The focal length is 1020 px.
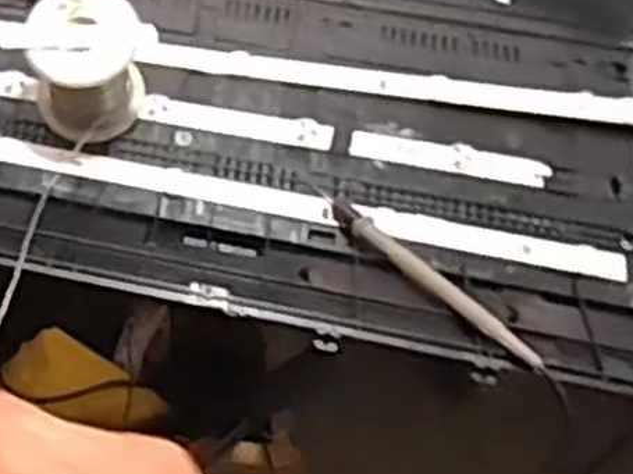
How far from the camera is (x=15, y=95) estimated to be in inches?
22.45

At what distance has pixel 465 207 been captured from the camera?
1.929 ft

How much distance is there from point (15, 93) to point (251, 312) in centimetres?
19.3

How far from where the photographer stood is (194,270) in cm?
52.1

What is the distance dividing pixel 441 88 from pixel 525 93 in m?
0.046

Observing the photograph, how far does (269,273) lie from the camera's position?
0.531 metres

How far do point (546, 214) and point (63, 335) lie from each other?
305 millimetres

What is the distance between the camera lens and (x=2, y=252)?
0.490m

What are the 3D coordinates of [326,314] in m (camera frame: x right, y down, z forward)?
(0.003, 0.036, 0.511)

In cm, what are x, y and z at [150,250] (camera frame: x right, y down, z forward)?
(-8.5, 0.8, 52.5)

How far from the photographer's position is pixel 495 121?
61.1 cm

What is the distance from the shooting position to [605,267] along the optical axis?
0.581 m

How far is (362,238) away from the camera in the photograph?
1.834 ft

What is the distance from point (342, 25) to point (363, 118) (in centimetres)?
6.8

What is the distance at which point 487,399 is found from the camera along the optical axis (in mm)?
850

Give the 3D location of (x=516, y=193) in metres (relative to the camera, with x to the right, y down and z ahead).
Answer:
(0.104, -0.025, 0.594)

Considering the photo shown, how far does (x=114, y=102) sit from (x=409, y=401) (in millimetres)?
379
